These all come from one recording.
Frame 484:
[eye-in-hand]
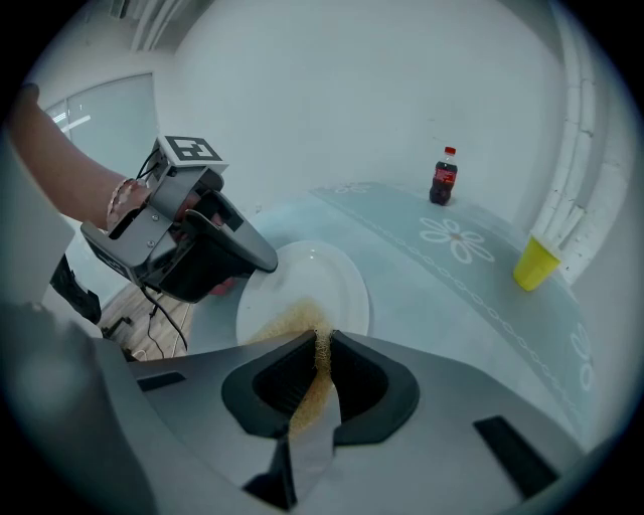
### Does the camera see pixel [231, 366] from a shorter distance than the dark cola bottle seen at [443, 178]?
Yep.

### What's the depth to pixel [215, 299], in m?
0.158

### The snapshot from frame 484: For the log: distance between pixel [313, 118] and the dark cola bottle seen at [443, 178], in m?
0.734

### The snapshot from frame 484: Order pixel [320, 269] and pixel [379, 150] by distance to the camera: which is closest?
pixel [320, 269]

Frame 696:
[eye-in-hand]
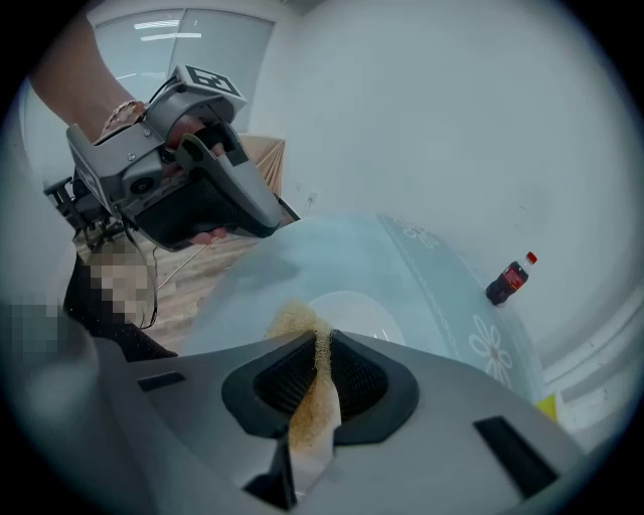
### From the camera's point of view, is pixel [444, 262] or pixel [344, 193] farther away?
pixel [344, 193]

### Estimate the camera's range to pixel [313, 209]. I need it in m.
1.351

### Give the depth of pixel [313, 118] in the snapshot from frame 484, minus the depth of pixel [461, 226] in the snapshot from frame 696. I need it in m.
0.123

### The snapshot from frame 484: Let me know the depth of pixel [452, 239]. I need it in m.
0.232

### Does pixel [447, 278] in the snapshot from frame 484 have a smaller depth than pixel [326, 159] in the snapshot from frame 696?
Yep.

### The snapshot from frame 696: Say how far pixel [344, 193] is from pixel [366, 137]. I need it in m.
0.394

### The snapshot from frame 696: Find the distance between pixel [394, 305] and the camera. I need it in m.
0.187

